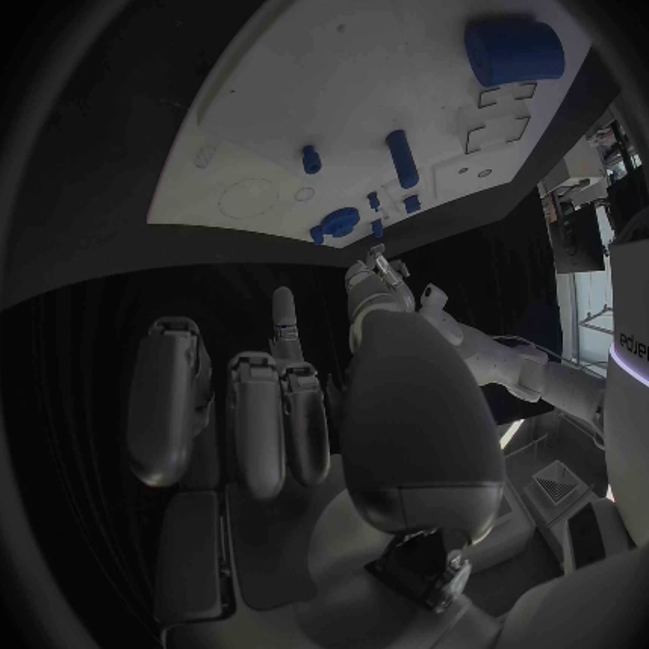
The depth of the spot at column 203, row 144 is 106 millimetres.
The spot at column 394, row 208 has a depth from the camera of 315 millimetres.
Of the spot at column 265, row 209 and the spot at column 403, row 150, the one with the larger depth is the spot at column 265, row 209.
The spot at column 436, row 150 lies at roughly 174 millimetres from the camera.
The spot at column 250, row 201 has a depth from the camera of 193 millimetres.
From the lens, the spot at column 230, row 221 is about 213 millimetres away.
